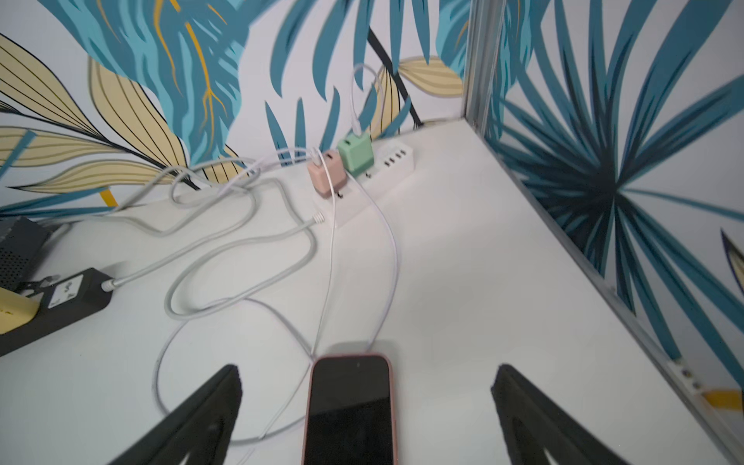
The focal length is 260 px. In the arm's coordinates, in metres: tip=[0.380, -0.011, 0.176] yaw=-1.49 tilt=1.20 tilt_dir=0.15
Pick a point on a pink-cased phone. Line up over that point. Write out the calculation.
Pink-cased phone: at (373, 354)
Going straight down, the gripper lands at: (402, 435)
Gap right in the picture: about -0.021 m
Gap up in the picture: about 0.057 m
Picture right, in the arm's axes = (cos(yaw), sin(yaw)) = (cos(-1.49), sin(-1.49)) = (0.081, -0.997)
Picture up, in the arm's axes = (-sin(yaw), cos(yaw)) = (0.997, 0.081)
Move = gap right * picture right + gap up * picture up = -0.021 * (0.081, -0.997) + 0.057 * (0.997, 0.081) = (0.055, 0.026) m
New position = tip + move = (0.380, -0.011) + (0.055, 0.026) = (0.435, 0.015) m
Distance to move = sqrt(0.055^2 + 0.026^2) = 0.061 m
Already lined up (within 0.02 m)? 0.061 >= 0.02, so no
